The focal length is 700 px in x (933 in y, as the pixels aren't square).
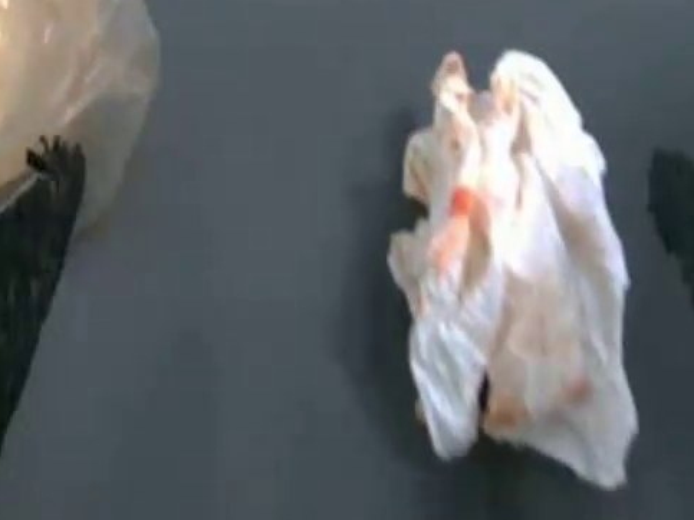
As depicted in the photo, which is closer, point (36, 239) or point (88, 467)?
point (36, 239)

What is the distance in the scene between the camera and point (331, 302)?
15.2cm

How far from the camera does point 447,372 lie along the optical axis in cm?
12.6

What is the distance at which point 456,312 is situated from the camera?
0.12 metres

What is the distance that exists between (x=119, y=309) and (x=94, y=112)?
0.03m

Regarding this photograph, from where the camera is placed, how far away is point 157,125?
168mm

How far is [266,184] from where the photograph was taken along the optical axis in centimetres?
16.5

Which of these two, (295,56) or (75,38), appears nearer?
(75,38)

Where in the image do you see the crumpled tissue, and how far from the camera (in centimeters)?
(519, 263), 12.2 centimeters

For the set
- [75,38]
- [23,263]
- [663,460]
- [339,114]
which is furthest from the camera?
[339,114]

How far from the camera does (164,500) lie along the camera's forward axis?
0.13 m

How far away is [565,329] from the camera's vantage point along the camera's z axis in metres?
0.12

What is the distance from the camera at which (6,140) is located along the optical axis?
11.7cm

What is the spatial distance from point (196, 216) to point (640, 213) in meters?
0.11

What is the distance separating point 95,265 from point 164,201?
0.063ft

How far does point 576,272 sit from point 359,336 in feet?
0.15

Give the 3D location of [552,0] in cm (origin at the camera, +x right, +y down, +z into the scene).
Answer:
(6.6, -6.3, 22.3)

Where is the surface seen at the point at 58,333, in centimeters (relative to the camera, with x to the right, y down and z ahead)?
(-5.7, 1.1, 13.7)
